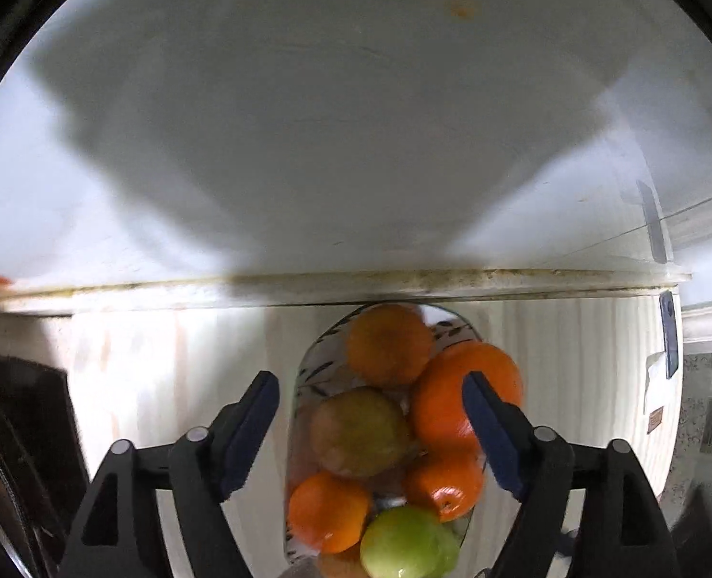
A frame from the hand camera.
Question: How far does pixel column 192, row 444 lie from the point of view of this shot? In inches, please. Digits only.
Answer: 2.6

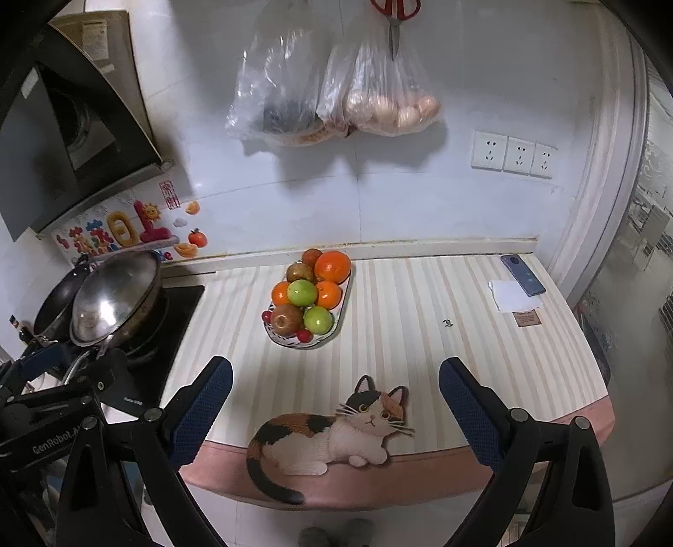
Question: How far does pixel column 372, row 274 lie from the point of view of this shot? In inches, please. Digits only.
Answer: 25.2

